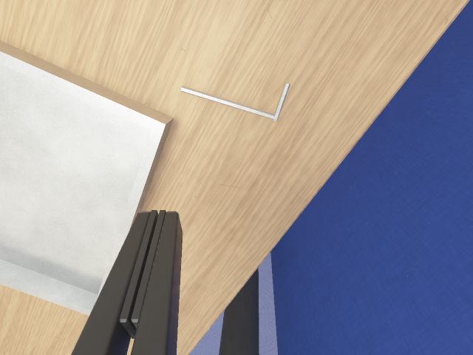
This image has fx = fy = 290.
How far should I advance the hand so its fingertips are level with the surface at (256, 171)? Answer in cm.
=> Around 8.7 cm
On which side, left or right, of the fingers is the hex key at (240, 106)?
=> Right
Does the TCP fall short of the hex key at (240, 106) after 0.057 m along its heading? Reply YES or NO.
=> YES
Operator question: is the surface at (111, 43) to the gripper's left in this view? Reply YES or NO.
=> YES
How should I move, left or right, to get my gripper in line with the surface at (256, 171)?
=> Right
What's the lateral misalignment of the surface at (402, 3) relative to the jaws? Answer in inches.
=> 4.5 in to the right
